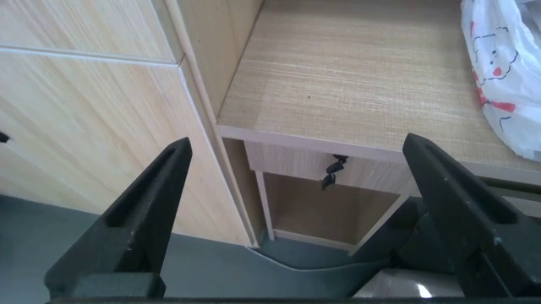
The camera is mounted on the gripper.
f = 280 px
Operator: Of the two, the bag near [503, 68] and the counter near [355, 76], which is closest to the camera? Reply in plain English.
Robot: Between the bag near [503, 68] and the counter near [355, 76], the one that comes first in depth is the bag.
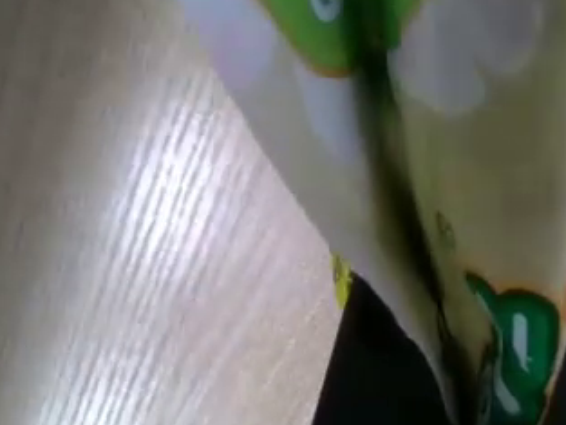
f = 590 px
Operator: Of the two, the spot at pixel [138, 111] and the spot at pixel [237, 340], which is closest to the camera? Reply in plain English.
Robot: Between the spot at pixel [138, 111] and the spot at pixel [237, 340], the one that comes first in depth is the spot at pixel [138, 111].
